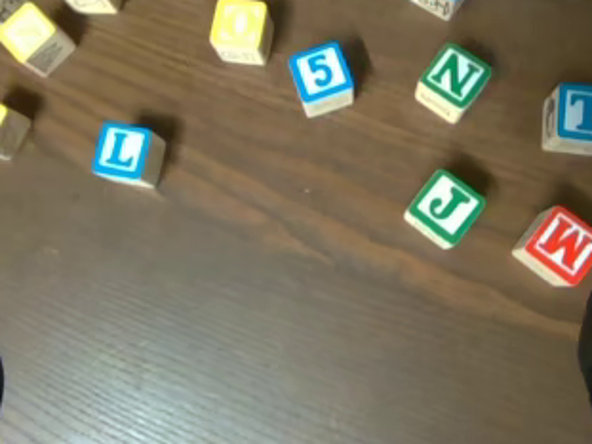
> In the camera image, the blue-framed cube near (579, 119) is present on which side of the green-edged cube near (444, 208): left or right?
Right.
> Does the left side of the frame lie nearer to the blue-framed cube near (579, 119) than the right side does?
No.
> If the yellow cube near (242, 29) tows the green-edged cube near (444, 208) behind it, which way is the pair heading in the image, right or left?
Left.
